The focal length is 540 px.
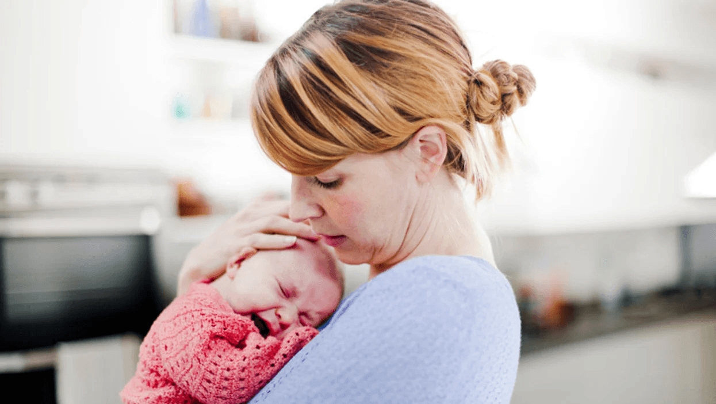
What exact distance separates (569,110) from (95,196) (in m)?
2.87

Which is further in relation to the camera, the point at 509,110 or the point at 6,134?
the point at 6,134

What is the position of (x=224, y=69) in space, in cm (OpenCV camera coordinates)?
(-70, -70, 287)

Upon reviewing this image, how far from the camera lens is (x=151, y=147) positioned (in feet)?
8.59

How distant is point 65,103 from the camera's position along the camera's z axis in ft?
8.10

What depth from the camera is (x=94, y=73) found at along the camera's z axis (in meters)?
2.51

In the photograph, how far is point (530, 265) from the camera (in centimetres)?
326

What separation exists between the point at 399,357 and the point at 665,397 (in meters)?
3.28

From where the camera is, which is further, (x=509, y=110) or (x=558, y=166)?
(x=558, y=166)

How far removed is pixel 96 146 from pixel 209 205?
0.59m

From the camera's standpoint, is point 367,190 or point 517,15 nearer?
point 367,190

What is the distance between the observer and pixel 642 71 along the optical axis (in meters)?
3.96

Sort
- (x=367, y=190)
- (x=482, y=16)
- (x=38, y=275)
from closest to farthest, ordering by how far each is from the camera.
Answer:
(x=367, y=190) → (x=38, y=275) → (x=482, y=16)

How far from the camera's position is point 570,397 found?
9.16 ft

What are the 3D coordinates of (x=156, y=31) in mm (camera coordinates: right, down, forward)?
(-963, -810, 2594)

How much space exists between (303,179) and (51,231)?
173cm

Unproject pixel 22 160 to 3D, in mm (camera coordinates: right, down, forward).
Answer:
(-1470, -183, 2385)

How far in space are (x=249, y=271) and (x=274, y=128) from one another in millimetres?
262

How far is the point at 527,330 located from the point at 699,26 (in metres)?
2.85

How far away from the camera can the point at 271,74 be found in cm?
78

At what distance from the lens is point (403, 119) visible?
73 cm

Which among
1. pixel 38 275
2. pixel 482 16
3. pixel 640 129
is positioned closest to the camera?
pixel 38 275

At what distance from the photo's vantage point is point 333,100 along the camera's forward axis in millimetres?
712
